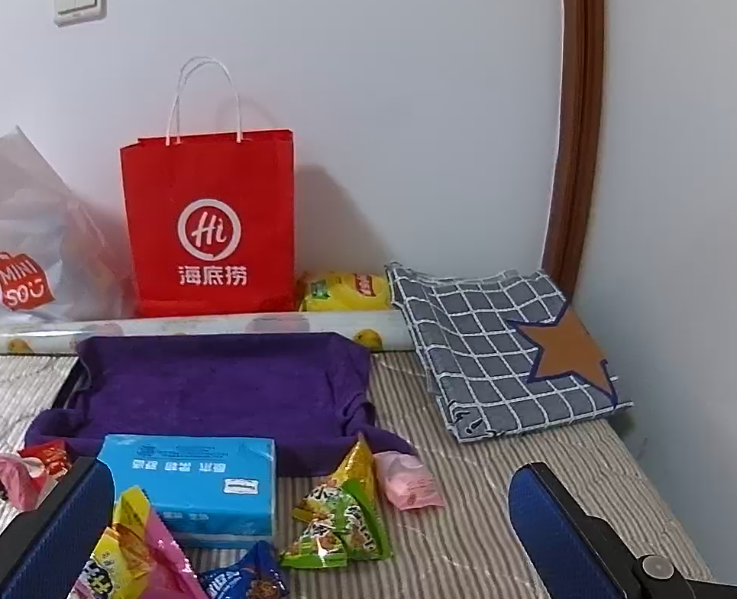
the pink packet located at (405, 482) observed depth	39.1 centimetres.
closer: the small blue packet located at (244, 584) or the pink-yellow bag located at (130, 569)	The pink-yellow bag.
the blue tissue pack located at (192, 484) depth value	32.0 centimetres.
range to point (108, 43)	55.3 centimetres.
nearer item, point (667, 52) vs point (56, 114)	Point (667, 52).
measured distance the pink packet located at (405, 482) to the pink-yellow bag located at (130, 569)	24.0 centimetres.
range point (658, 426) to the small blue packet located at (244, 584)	56.7 centimetres.
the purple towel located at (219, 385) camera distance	52.7 centimetres.
